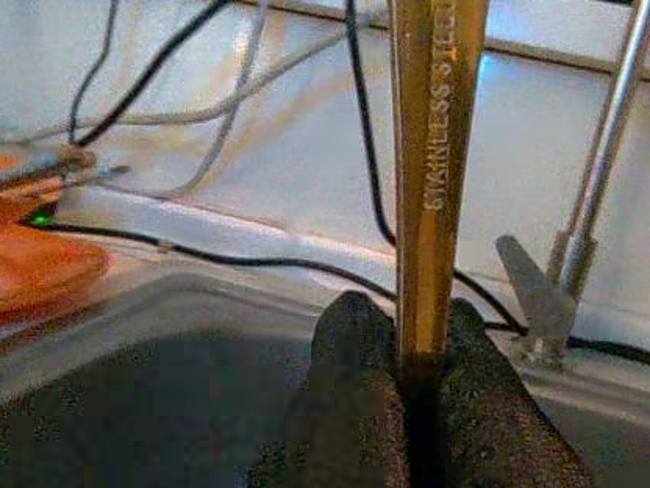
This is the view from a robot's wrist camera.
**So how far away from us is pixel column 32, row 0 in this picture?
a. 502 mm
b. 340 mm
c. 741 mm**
a

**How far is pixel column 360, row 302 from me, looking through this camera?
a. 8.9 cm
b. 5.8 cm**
a

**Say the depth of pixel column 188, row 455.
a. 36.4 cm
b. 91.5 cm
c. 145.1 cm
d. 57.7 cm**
a

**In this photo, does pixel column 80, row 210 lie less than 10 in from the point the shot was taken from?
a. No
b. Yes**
a

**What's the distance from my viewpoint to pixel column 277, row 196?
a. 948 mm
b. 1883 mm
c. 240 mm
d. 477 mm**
d

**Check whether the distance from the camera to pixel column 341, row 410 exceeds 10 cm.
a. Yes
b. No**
b

